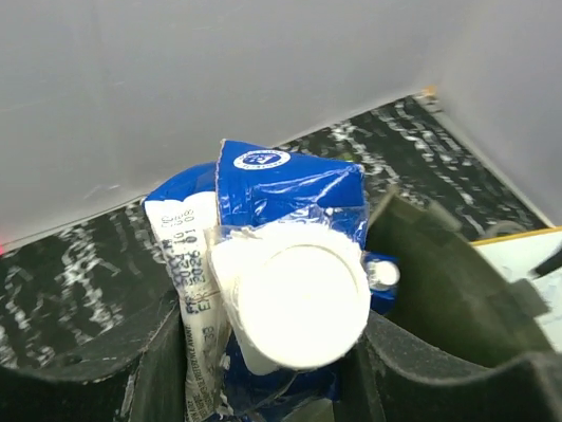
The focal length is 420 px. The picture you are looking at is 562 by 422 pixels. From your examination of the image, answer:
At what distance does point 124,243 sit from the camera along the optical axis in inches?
27.79

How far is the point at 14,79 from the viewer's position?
0.510 m

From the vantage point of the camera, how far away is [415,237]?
485 mm

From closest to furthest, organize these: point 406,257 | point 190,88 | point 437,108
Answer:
point 406,257 < point 190,88 < point 437,108

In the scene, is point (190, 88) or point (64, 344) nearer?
point (64, 344)

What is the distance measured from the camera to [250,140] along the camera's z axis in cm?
83.8

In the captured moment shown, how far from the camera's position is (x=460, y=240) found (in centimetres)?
44.8

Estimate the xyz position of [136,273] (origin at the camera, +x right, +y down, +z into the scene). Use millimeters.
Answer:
(-240, 104, 679)

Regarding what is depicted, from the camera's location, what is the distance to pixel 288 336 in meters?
0.084

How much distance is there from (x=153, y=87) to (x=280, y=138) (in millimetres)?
324

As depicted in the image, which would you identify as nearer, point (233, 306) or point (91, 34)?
point (233, 306)

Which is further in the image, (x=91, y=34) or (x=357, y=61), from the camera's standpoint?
(x=357, y=61)

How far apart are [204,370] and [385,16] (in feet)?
2.701

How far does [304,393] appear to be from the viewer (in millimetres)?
116

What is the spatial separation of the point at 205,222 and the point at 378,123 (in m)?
0.918

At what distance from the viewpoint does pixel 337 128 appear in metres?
0.943

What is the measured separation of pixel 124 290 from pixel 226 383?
60.3cm

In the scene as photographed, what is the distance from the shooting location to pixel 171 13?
56.4 centimetres

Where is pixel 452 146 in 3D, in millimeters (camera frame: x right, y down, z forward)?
(393, -147, 965)

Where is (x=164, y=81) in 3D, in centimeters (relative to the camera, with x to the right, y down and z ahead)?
(-17.8, -19.6, 63.4)

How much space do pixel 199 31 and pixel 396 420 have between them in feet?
2.070

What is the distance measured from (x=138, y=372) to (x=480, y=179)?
971 mm

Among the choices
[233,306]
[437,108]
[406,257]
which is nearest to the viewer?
[233,306]
